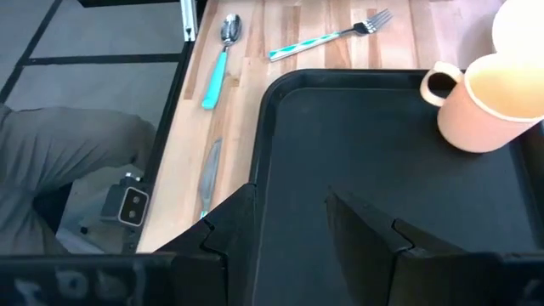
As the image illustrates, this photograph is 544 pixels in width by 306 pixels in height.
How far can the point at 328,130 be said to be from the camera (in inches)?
15.34

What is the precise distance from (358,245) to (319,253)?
26.6 cm

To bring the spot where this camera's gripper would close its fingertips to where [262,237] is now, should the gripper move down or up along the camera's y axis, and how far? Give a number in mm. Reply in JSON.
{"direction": "down", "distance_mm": 88}

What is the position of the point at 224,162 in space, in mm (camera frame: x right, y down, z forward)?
(-67, 15, 393)

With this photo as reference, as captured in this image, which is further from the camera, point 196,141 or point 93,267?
point 196,141

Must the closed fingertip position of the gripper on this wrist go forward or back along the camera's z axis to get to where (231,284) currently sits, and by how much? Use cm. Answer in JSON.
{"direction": "back", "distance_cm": 4.4}

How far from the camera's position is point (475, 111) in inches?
11.25

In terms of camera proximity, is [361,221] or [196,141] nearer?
[361,221]

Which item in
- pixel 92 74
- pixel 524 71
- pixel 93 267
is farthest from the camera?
pixel 92 74

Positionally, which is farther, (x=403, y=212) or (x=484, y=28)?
(x=484, y=28)

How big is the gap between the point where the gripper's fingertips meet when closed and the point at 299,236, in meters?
0.246

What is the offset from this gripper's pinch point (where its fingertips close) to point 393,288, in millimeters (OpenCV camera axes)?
(17, 13, -47)

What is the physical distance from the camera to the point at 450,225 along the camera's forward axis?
12.39 inches

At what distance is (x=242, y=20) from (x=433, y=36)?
32.6 cm

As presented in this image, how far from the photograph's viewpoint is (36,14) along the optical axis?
2117 millimetres

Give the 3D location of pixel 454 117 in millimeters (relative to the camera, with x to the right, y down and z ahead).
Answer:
(212, -40, 319)

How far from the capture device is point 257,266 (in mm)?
332

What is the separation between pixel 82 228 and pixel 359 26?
54.41 inches

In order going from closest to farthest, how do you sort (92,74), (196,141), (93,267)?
(93,267), (196,141), (92,74)

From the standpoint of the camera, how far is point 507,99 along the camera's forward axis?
0.315m

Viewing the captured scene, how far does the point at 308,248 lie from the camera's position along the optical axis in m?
0.330

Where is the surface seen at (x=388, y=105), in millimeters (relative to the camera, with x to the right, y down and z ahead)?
(165, -66, 393)

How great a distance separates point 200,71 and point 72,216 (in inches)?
47.45

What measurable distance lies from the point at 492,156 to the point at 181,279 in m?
0.420

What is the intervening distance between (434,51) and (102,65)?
1.939 meters

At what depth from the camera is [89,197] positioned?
1.302 metres

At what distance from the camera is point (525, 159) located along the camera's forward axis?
0.334m
